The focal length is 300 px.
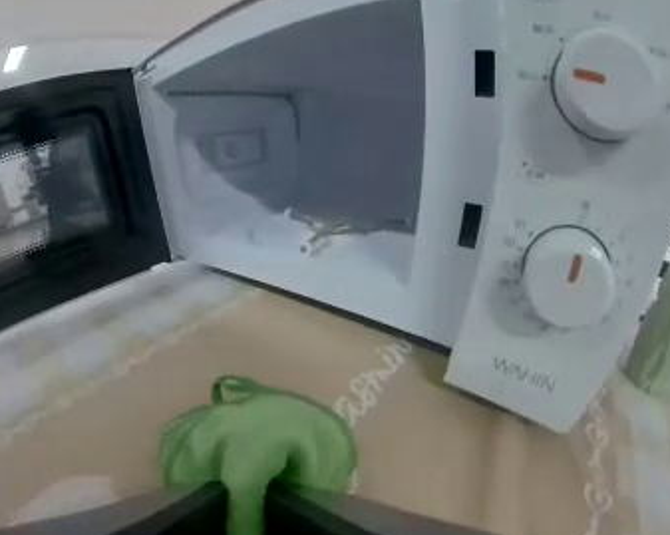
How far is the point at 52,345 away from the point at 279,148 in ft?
1.413

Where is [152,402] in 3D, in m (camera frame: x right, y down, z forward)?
(-0.116, 0.086, 0.156)

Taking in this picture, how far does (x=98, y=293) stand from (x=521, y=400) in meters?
0.421

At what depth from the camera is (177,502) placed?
60mm

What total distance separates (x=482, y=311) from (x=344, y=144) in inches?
14.23

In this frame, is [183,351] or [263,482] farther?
[183,351]

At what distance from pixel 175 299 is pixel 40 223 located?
17.6 centimetres

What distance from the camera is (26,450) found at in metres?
0.098

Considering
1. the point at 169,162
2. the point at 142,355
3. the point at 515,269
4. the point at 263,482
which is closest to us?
the point at 263,482

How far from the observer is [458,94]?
0.156 meters

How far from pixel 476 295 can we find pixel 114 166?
357mm

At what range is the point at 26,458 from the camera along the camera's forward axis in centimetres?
9.3

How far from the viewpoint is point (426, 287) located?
20.2 centimetres

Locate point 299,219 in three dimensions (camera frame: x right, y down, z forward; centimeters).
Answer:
(-4.8, -6.7, 42.9)

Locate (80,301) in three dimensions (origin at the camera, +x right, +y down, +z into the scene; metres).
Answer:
(-0.301, 0.027, 0.276)

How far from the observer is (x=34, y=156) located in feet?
0.688

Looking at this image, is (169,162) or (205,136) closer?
(169,162)

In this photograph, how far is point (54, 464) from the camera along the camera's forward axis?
3.81 inches

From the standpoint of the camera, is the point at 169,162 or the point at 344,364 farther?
the point at 169,162

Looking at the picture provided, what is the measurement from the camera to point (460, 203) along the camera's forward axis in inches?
6.90

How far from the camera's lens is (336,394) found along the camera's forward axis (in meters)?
0.183

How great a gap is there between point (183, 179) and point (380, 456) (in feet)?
1.168

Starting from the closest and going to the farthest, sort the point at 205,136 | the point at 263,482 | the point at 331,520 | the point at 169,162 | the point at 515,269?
the point at 331,520
the point at 263,482
the point at 515,269
the point at 169,162
the point at 205,136
